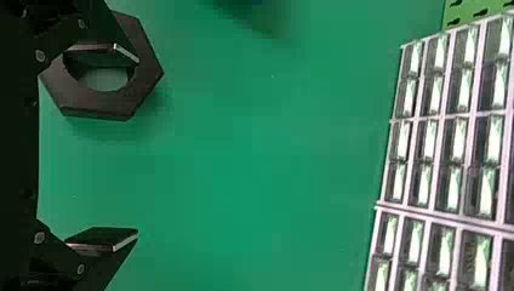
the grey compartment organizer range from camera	397mm.
